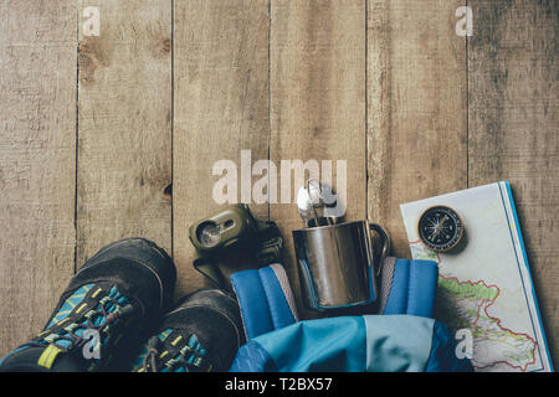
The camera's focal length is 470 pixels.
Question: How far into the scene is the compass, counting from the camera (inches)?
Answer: 20.7

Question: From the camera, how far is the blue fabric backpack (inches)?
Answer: 17.3

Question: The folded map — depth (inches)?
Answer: 20.9

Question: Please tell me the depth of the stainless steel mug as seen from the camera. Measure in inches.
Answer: 18.6

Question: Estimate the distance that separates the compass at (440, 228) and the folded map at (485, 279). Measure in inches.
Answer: 3.1

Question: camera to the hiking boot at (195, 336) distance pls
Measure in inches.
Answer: 19.1

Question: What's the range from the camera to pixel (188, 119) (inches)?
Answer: 21.4

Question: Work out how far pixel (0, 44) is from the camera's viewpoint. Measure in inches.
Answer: 21.6

